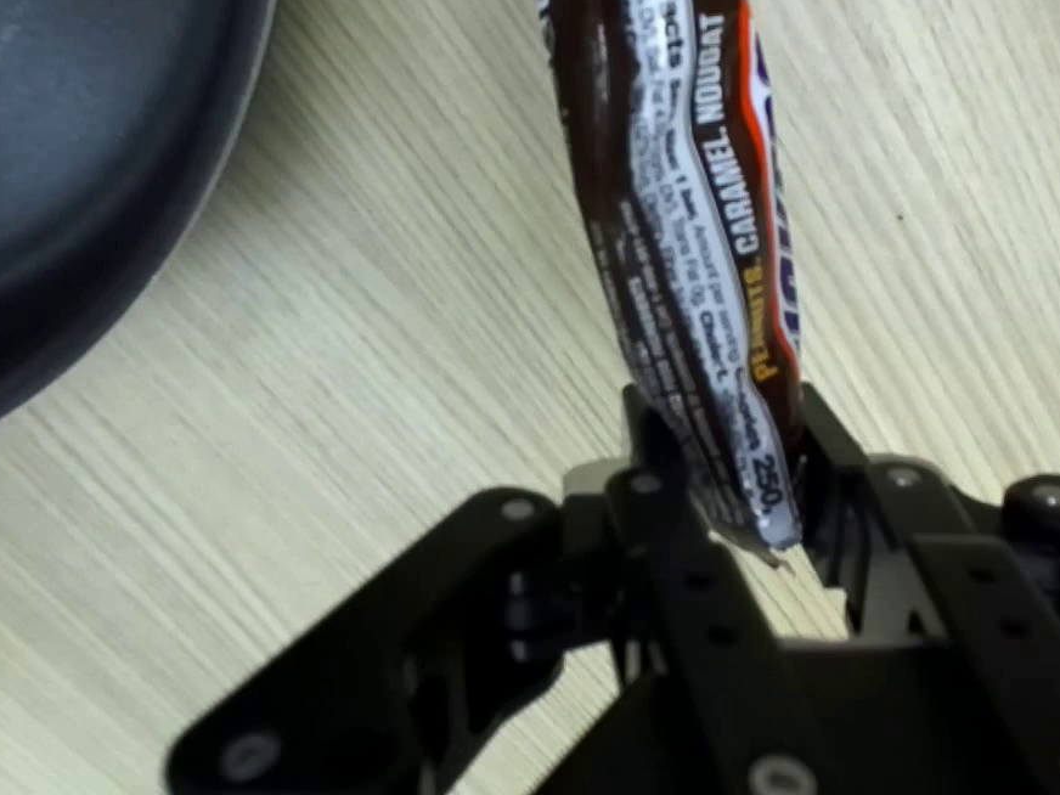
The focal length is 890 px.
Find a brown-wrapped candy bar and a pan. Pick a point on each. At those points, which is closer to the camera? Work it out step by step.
Brown-wrapped candy bar: pixel (688, 163), depth: about 13.3 cm
Pan: pixel (80, 339), depth: about 17.4 cm
Compare the depths: 13.3 < 17.4
Closer: brown-wrapped candy bar
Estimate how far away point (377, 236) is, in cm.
23.0
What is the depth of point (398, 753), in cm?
8.2
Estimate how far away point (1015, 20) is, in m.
0.218
